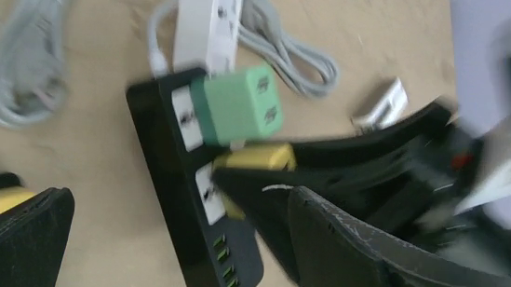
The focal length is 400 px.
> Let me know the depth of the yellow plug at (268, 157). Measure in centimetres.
About 22.7 centimetres.
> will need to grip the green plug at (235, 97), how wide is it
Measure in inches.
About 1.9 inches.
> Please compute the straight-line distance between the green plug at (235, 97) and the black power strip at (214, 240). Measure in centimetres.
About 9.0 centimetres.
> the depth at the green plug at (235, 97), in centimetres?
About 22.3 centimetres.
